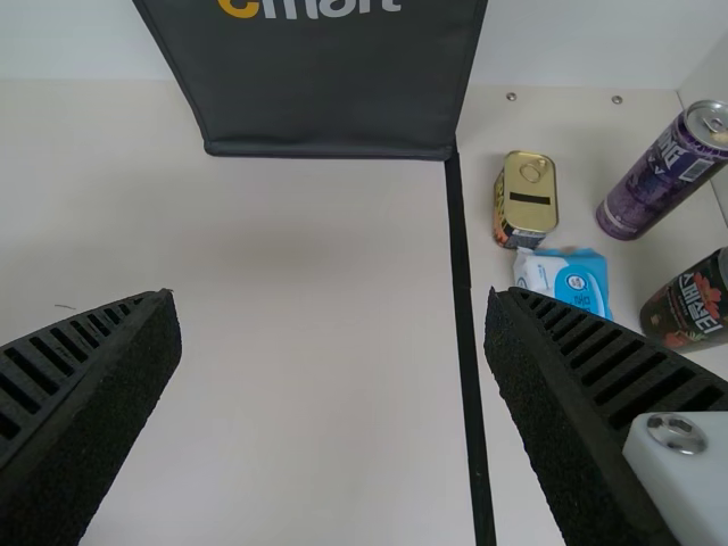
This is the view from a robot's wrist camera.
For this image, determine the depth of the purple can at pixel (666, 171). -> 40.7 cm from the camera.
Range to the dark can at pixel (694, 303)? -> 38.3 cm or so.
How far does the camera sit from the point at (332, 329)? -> Depth: 45.3 cm.
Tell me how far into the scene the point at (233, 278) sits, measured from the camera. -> Estimated at 47.4 cm.
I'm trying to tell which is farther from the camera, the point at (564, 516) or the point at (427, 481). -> It would be the point at (427, 481).
